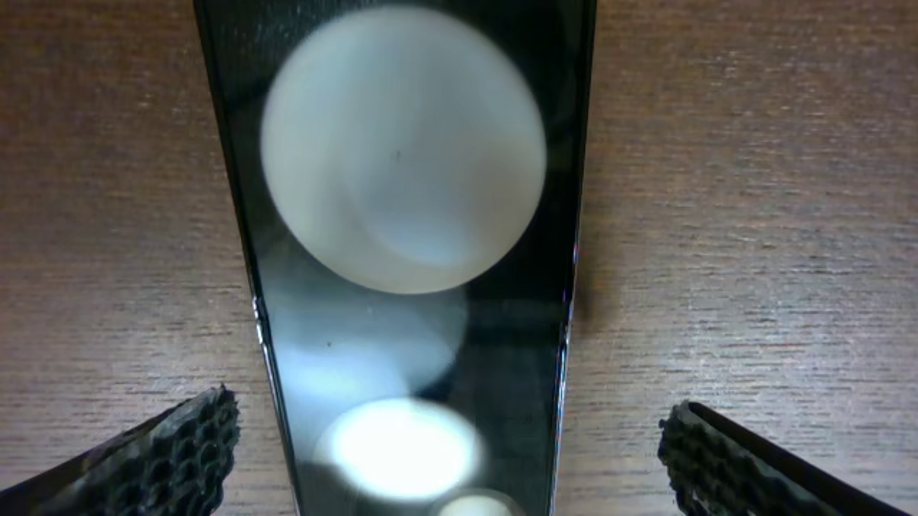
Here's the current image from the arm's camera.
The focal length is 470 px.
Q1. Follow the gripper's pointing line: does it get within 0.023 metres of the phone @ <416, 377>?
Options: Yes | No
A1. Yes

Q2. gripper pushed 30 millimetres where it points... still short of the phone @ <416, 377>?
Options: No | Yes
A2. No

